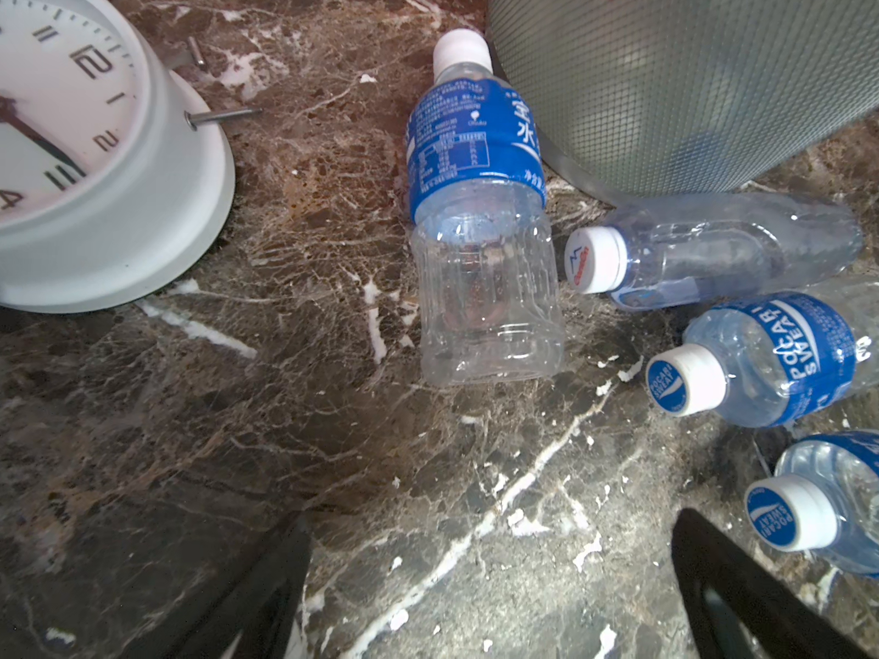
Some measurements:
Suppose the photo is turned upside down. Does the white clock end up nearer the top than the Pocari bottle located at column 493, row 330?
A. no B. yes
A. no
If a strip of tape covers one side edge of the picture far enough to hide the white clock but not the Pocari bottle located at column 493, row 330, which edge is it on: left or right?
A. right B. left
B. left
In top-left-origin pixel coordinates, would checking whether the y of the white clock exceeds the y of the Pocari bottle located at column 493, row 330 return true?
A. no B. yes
A. no
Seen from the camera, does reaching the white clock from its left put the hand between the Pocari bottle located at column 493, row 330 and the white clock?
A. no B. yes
A. no
